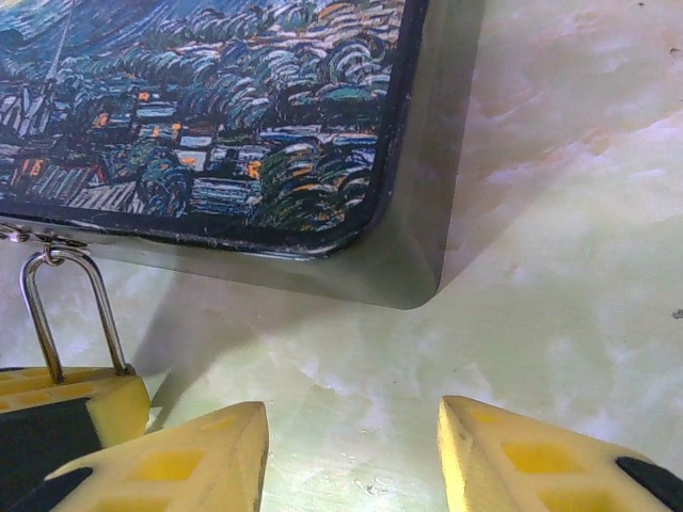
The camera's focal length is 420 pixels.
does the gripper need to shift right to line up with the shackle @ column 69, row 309 no
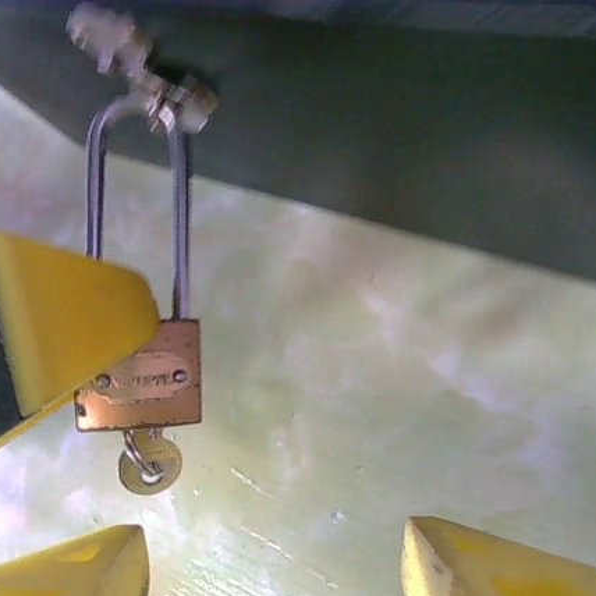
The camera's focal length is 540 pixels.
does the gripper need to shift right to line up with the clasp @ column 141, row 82 no
